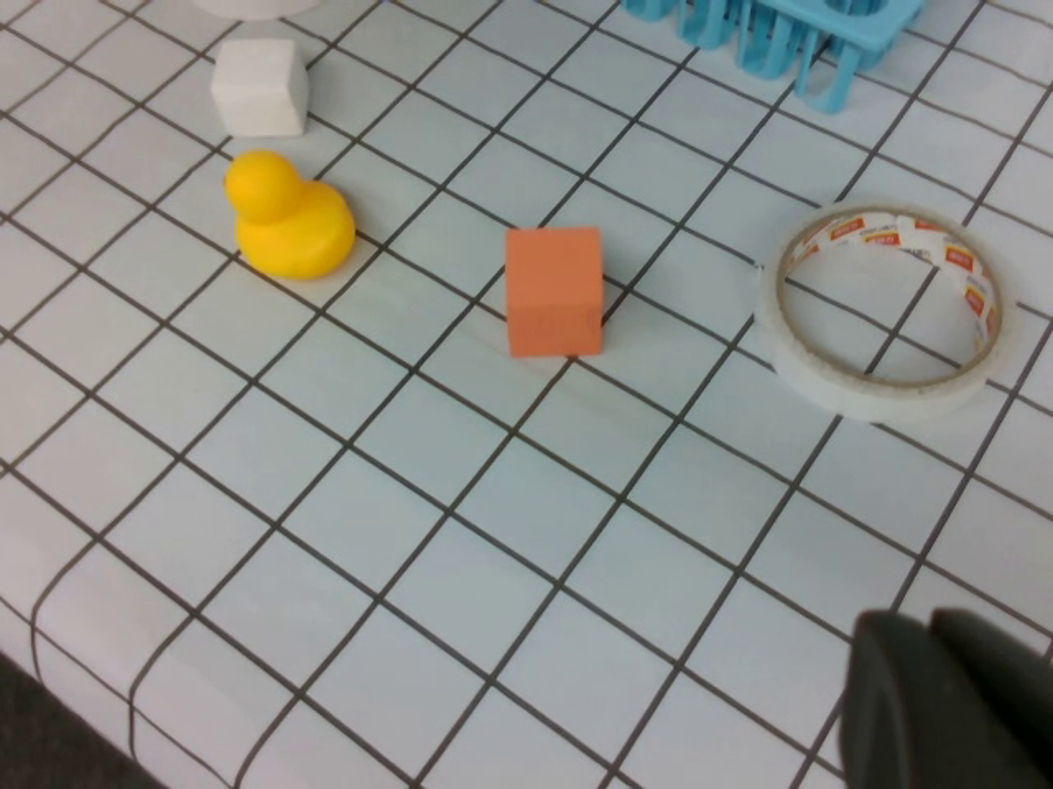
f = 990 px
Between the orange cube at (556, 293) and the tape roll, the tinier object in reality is the orange cube.
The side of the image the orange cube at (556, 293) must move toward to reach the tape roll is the right.
